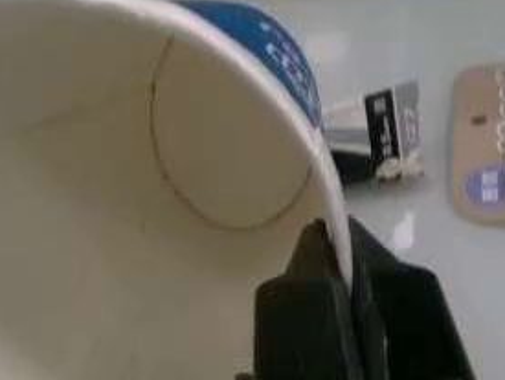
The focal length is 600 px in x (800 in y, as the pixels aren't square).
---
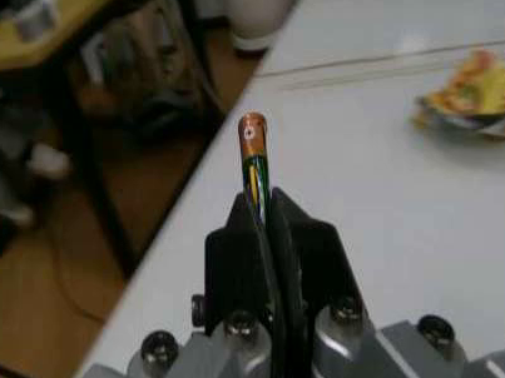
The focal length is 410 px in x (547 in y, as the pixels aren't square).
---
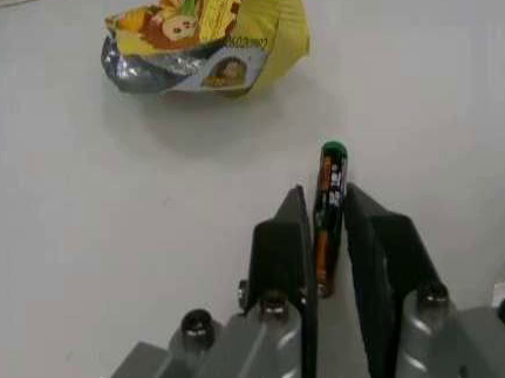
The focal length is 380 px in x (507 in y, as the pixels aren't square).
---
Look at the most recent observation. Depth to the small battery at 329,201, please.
About 12.1cm.
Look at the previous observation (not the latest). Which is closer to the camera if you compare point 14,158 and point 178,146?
Point 14,158 sits closer.
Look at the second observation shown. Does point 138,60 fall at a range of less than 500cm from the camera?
Yep.
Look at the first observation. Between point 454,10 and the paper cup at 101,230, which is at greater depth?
The more distant is point 454,10.
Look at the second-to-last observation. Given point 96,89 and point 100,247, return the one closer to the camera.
Pretty sure it's point 100,247.
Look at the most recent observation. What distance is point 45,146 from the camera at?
Roughly 17.3cm from the viewpoint.
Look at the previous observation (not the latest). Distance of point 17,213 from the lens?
Somewhere near 175.3cm.
